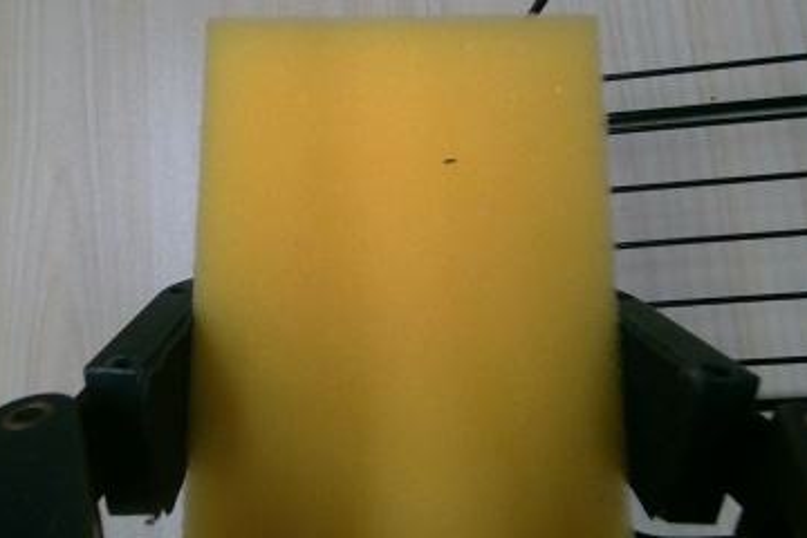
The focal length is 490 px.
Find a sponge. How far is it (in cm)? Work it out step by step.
Pixel: (404, 279)
Edge pixels: (196, 276), (610, 276)
Size in pixels = 610 - 196 = 414 px
Physical size: about 6.0 cm
Depth = focal length * physical size / size in pixels = 490 * 6.0 / 414 = 7.1 cm
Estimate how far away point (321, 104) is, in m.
0.072
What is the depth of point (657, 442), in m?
0.063
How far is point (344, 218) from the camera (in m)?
0.070
